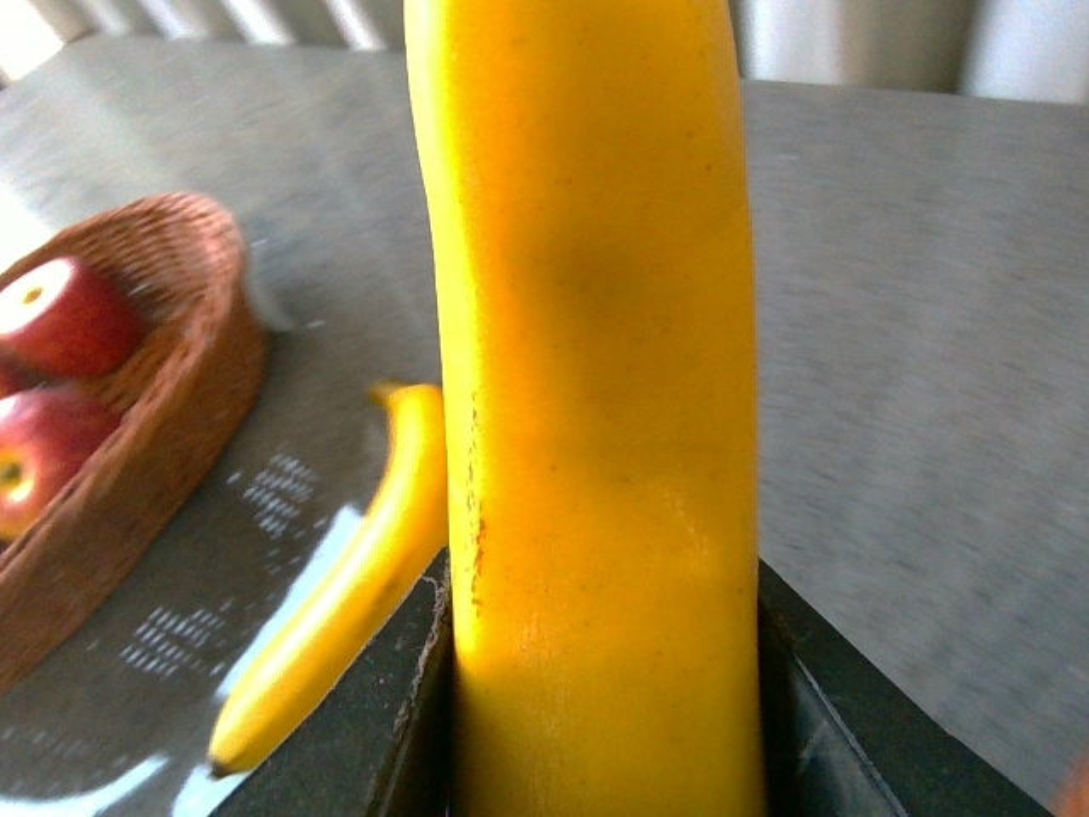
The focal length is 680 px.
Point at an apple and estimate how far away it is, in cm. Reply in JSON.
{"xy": [70, 324], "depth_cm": 41.4}
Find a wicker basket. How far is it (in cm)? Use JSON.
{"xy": [172, 247], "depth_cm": 44.5}
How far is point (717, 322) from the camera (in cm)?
7.4
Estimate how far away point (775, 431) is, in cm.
30.9
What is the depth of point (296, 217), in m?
0.505
